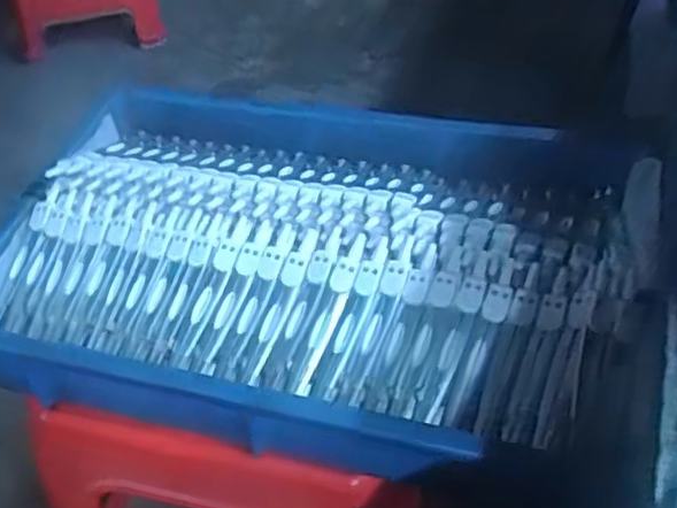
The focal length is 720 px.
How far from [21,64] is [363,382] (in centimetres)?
168.6

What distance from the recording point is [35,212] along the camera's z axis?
500 mm

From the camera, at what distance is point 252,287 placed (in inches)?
18.31

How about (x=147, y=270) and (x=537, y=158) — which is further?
(x=537, y=158)

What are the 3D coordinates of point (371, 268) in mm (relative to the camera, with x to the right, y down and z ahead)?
(20, 10, 458)

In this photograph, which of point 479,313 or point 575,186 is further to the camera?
point 575,186

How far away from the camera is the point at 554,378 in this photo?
0.419 m

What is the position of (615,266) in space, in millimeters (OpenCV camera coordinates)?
(167, 9, 469)

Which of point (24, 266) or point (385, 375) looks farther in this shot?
point (24, 266)

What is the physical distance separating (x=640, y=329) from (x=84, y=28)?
1.628 meters

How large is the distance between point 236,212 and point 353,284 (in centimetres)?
10.4

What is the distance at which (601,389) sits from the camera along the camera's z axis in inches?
15.89

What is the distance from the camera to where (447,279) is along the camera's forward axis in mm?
453

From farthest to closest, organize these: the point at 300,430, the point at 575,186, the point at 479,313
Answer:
the point at 575,186
the point at 479,313
the point at 300,430

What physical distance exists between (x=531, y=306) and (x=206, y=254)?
0.679 feet

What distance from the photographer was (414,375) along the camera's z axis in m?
0.428

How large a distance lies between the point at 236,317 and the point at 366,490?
13.5cm

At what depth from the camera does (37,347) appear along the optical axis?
406 mm

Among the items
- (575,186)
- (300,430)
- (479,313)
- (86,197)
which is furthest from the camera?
(575,186)

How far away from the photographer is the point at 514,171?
1.908 ft

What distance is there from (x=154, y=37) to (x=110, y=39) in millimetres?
115

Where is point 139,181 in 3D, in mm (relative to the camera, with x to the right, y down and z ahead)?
(-142, -52, 509)

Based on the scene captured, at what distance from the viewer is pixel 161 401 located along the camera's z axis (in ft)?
1.369
